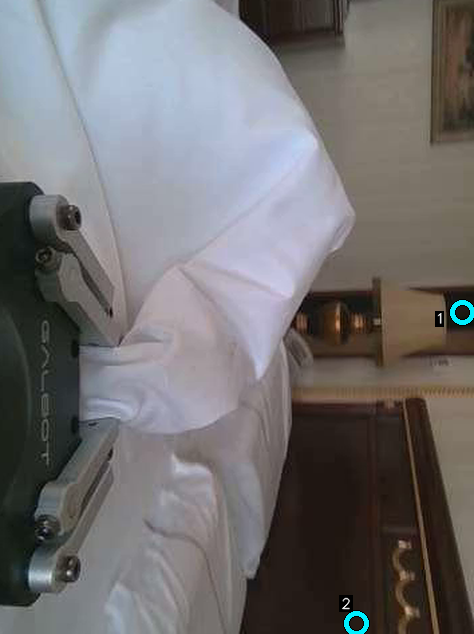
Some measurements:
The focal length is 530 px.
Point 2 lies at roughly 1.19 meters from the camera.
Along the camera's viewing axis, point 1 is 3.48 meters out.
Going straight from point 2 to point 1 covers 2.70 meters.
